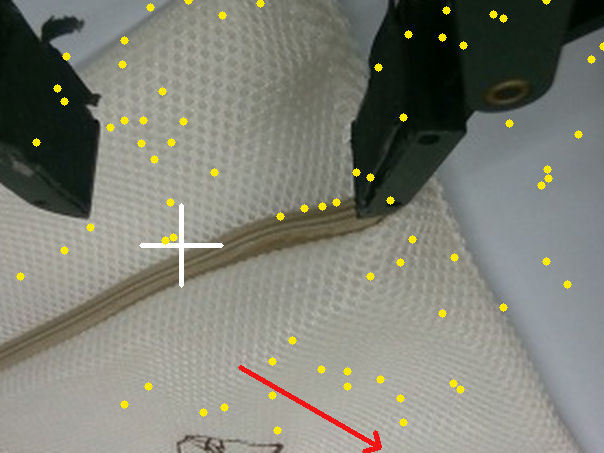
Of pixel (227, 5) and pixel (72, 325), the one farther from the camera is pixel (72, 325).
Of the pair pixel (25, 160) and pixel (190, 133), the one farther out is pixel (190, 133).
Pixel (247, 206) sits 15.9 centimeters from the camera.
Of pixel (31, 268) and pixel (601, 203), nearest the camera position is pixel (601, 203).
